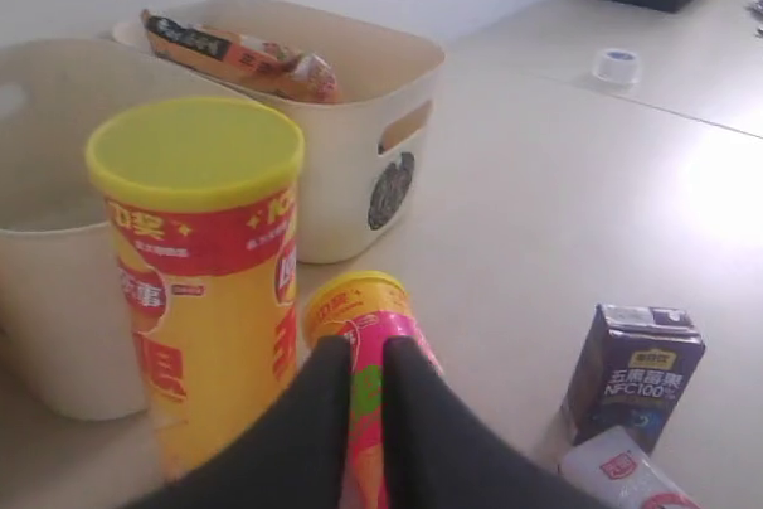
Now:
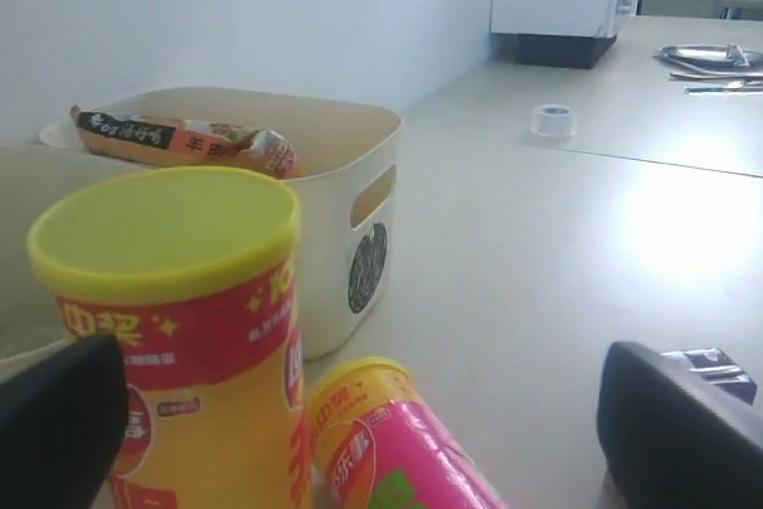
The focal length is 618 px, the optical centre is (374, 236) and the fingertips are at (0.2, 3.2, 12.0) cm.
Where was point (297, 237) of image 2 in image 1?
[298, 171]
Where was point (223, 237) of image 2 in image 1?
[236, 167]
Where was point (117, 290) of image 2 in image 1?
[148, 198]
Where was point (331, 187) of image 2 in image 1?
[361, 116]
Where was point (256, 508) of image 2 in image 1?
[242, 373]
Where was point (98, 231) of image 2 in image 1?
[143, 148]
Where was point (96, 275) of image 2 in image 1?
[134, 184]
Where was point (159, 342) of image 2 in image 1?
[176, 240]
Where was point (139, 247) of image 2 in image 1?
[170, 166]
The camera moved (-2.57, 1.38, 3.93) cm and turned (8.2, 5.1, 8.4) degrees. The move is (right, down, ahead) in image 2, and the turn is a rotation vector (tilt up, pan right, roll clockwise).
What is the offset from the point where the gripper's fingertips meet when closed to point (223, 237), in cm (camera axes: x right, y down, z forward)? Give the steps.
Same point in image 1: (236, 167)
Lens distortion: small
With the camera's turn undone = (236, 167) rotated by (-8.2, -5.1, -8.4) degrees = (175, 280)
Shift in x = 175 - 223 = -48 px
Pixels from centre = 175 - 374 = -199 px
Depth = (focal length * move right - pixels from centre * move ahead) / shift = (618 * (-2.57) - (-199) * 3.93) / (-48) = (-1588.26 - (-782.07)) / (-48) = -806.19 / (-48) = 16.8 cm
Right of the camera = (x - centre x) * depth / focal length = (223 - 374) * 16.8 / 618 = -4.1 cm
Down from the camera = (y - centre y) * depth / focal length = (237 - 236) * 16.8 / 618 = 0.0 cm
From the fingertips = (right, down, depth) - fingertips = (-4.1, 0.0, 16.8) - (0.2, 3.2, 12.0) = (-4.3, -3.2, 4.8) cm
Between the fingers? no
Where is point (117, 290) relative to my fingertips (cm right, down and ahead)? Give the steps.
Same point in image 1: (148, 198)
Lens distortion: small
With the camera's turn undone = (148, 198) rotated by (-8.2, -5.1, -8.4) degrees = (85, 326)
Shift in y = 326 - 290 = 36 px
Pixels from centre = 326 - 236 = 90 px
Depth = (focal length * move down - pixels from centre * move ahead) / shift = (618 * 1.38 - 90 * 3.93) / 36 = (852.84 - 353.7) / 36 = 499.14 / 36 = 13.9 cm
Right of the camera = (x - centre x) * depth / focal length = (117 - 374) * 13.9 / 618 = -5.8 cm
Down from the camera = (y - centre y) * depth / focal length = (290 - 236) * 13.9 / 618 = 1.2 cm
From the fingertips = (right, down, depth) - fingertips = (-5.8, 1.2, 13.9) - (0.2, 3.2, 12.0) = (-6.0, -2.0, 1.9) cm
Between the fingers? no
